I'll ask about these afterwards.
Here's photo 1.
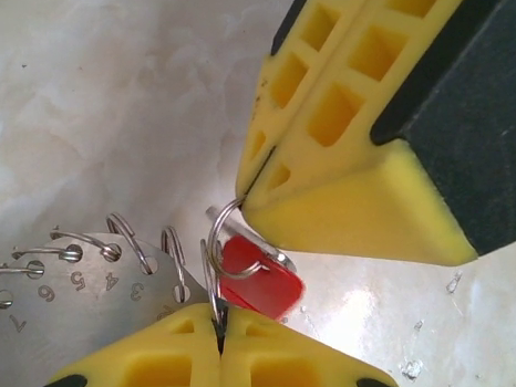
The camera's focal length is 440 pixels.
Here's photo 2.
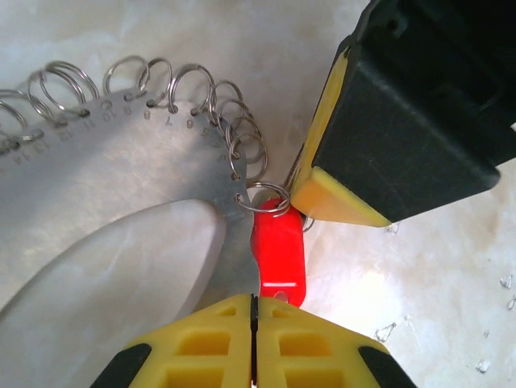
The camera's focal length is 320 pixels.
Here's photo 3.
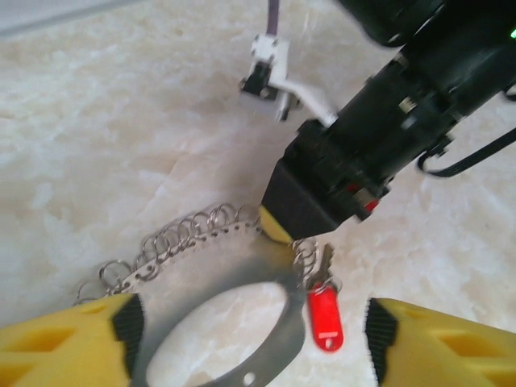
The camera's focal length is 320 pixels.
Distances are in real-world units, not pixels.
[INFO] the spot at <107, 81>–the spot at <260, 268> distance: 26.2 cm.
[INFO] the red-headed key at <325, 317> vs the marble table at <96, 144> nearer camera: The red-headed key.
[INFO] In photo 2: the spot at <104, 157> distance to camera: 13.5 cm.
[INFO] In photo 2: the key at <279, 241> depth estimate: 13.7 cm.
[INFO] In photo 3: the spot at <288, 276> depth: 25.8 cm.
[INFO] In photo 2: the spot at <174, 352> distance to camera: 6.2 cm.
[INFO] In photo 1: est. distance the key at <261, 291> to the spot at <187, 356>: 5.9 cm.
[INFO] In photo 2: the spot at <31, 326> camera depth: 11.2 cm.
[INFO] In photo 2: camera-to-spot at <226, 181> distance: 14.6 cm.
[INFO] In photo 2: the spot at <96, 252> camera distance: 12.4 cm.
